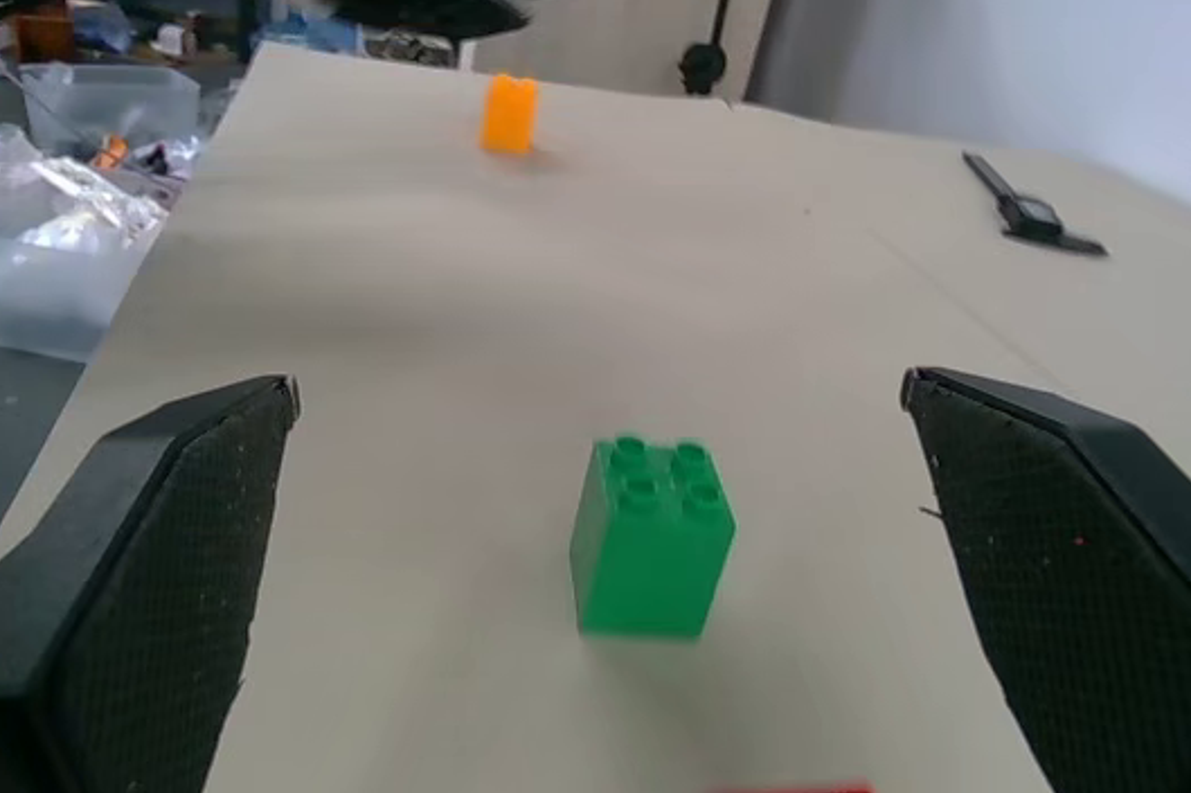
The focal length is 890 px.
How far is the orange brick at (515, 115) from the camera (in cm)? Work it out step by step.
Physical size ≈ 3.6 cm
Endpoints: (481, 112), (537, 118)
Size in pixels = √((537 − 481)² + (118 − 112)²) = 56 px
Depth = focal length × physical size / size in pixels = 890 × 3.6 / 56 = 57.2 cm
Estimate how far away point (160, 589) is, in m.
0.068
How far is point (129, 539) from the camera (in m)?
0.064
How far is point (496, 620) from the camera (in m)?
0.220
